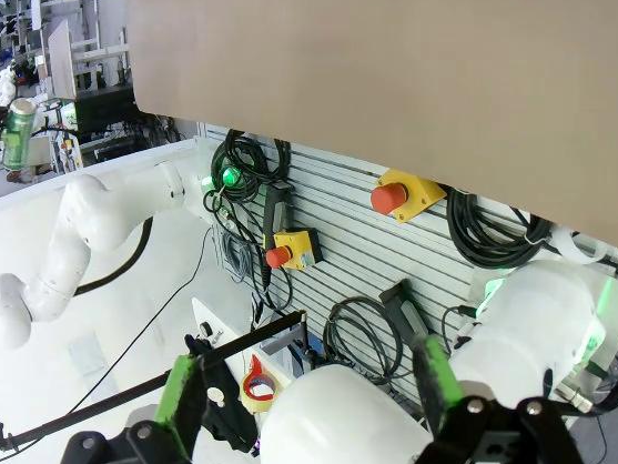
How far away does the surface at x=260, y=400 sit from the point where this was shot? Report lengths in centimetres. About 91.0 cm.
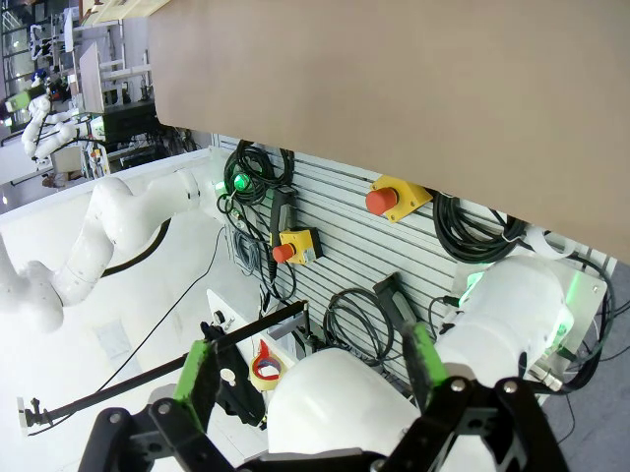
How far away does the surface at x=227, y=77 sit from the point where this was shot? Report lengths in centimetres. About 61.8 cm.
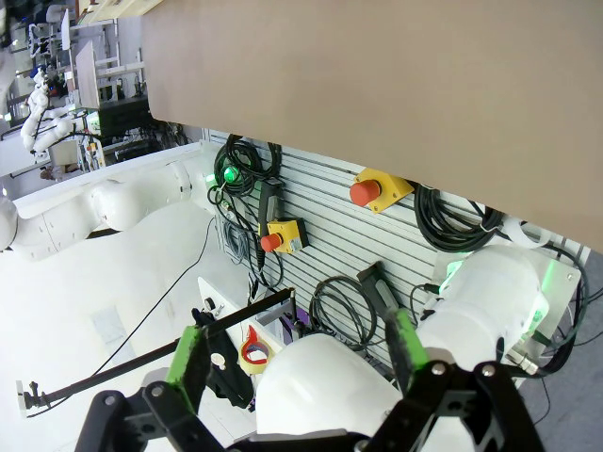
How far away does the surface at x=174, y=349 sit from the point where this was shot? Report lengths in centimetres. About 58.6 cm.
